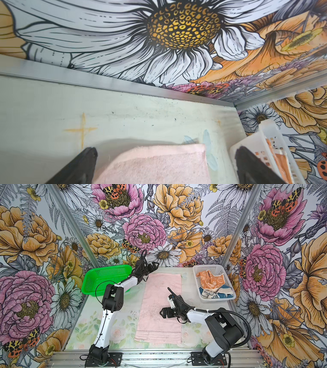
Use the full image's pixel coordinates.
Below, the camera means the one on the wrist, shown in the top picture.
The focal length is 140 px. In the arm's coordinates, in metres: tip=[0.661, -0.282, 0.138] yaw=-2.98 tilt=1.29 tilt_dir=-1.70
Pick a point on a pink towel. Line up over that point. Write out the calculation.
Pink towel: at (155, 172)
Where the gripper would land: (89, 178)
Error right in the image: about 0.092 m
Error up in the image: about 0.012 m
Image right, in the arm's axes = (cos(yaw), sin(yaw)) = (cos(-2.98), sin(-2.98)) = (-0.987, -0.161)
Image up, in the arm's axes = (-sin(yaw), cos(yaw)) = (0.161, -0.987)
Move = error right * image right + error up * image up = 0.092 * (-0.987, -0.161) + 0.012 * (0.161, -0.987) = (-0.089, -0.027) m
Goal = tip + move = (0.661, -0.282) + (-0.089, -0.027) = (0.572, -0.309) m
Distance to move = sqrt((-0.089)^2 + (-0.027)^2) = 0.093 m
Lined up before moving (within 0.02 m)? 0.093 >= 0.02, so no
